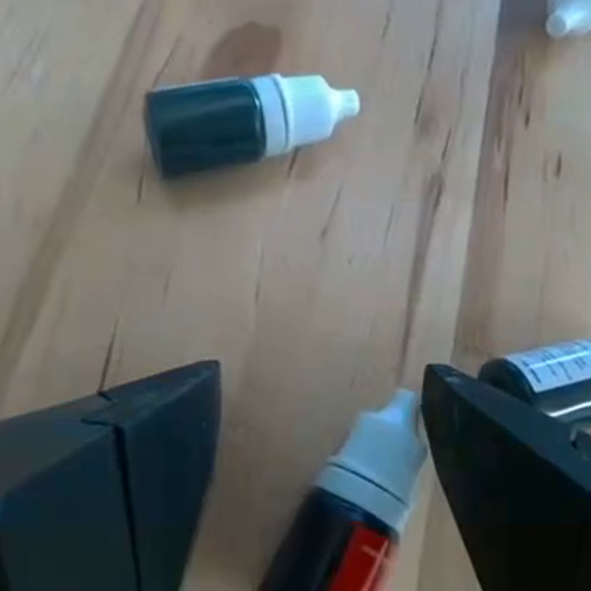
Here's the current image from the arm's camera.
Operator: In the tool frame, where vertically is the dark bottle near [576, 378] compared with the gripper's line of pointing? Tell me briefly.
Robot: It's 4 mm up.
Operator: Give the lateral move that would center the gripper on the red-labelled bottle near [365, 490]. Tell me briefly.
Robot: Something like 5 mm right.
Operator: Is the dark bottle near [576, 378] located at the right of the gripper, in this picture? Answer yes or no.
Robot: yes
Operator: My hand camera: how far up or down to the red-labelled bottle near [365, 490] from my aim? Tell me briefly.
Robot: About 11 mm down.
